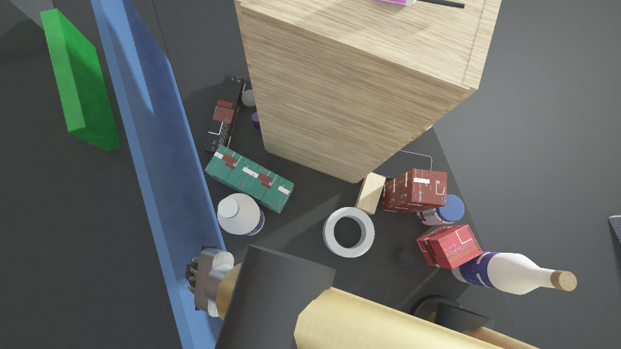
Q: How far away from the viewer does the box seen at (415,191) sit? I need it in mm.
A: 642
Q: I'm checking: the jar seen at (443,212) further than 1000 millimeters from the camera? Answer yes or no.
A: No.
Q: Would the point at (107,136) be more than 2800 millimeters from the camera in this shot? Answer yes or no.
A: No.
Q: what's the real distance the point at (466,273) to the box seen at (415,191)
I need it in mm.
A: 262
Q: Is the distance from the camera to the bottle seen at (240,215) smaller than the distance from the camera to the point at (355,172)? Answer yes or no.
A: Yes.
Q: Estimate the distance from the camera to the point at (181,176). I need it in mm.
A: 938
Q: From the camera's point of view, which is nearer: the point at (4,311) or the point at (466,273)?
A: point at (466,273)
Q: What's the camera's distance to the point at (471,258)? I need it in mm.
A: 702
